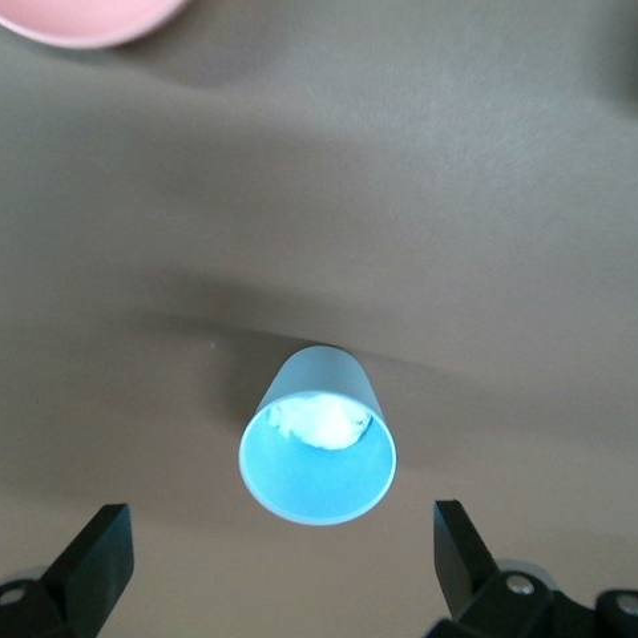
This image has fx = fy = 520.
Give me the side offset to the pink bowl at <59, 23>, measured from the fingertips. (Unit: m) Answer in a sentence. The left/right gap between the gripper fingers and the pink bowl at <59, 23> measures 0.103 m to the left.
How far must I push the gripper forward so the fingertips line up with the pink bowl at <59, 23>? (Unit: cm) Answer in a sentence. The along-axis distance from the fingertips to the pink bowl at <59, 23> works out to 8.4 cm.
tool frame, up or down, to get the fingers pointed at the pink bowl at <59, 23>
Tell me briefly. Move the gripper up.
